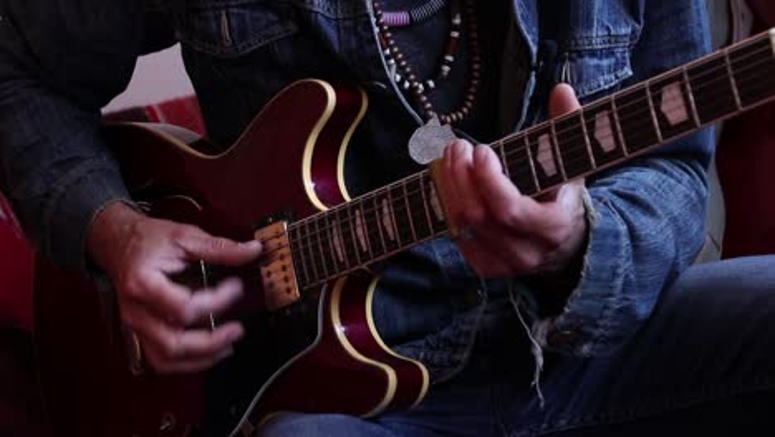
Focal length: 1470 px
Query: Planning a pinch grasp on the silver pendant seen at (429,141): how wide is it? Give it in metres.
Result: 0.036 m
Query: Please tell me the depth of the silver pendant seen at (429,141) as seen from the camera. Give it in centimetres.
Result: 110.1 cm
